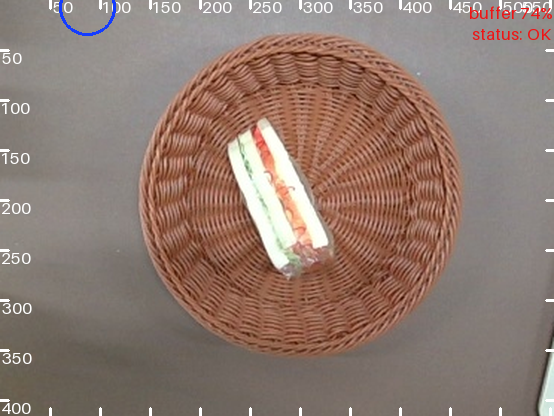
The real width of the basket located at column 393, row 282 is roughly 29.1cm.
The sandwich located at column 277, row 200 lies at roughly 48.2cm from the camera.
